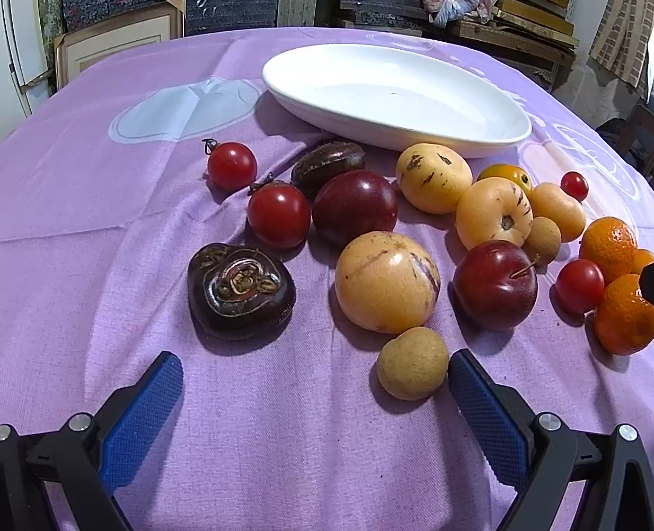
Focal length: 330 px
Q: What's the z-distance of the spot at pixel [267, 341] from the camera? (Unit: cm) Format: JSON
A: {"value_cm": 13.1}
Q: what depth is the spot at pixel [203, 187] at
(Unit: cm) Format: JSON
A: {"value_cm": 18.6}
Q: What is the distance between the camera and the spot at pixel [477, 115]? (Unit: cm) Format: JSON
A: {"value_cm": 28.9}
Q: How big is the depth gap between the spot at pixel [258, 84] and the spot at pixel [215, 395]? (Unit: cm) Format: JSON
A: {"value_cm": 20.3}
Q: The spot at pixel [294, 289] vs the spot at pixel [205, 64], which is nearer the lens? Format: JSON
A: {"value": "spot at pixel [294, 289]"}
